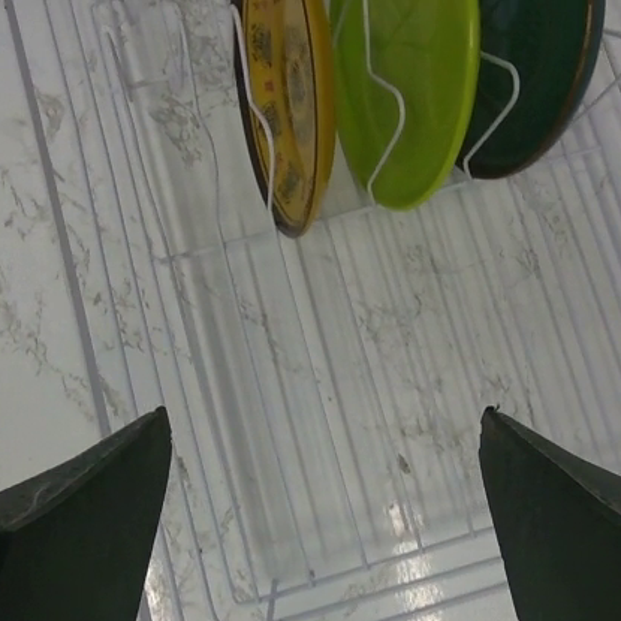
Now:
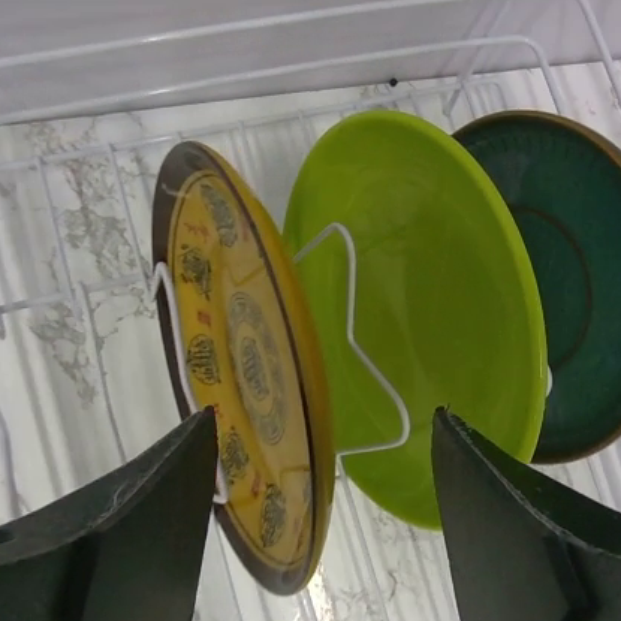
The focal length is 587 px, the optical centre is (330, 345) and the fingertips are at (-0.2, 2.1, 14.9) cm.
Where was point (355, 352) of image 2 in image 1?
[371, 79]
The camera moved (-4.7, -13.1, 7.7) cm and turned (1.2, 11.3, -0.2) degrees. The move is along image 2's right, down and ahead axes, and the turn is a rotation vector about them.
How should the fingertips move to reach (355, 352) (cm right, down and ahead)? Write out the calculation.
In image 1: (371, 79)
Lens distortion: small
Without the rotation = (371, 79) rotated by (-1.2, -11.3, 0.2) degrees = (256, 92)
Parallax in y = 92 − 352 = -260 px
Pixels from centre = 92 − 345 = -253 px
Depth = (focal length × move down − pixels from centre × move ahead) ÷ parallax = (587 × (-13.1) − (-253) × 7.7) ÷ (-260) = (-7689.7 − (-1948.1)) ÷ (-260) = -5741.6 ÷ (-260) = 22.1 cm
Right of the camera = (x − centre x) × depth ÷ focal length = (355 − 330) × 22.1 ÷ 587 = 0.9 cm
Down from the camera = (y − centre y) × depth ÷ focal length = (352 − 345) × 22.1 ÷ 587 = 0.3 cm
Offset = (right, down, depth) − fingertips = (0.9, 0.3, 22.1) − (-0.2, 2.1, 14.9) = (1.1, -1.8, 7.2) cm
Would the fingertips close on that exact spot? no
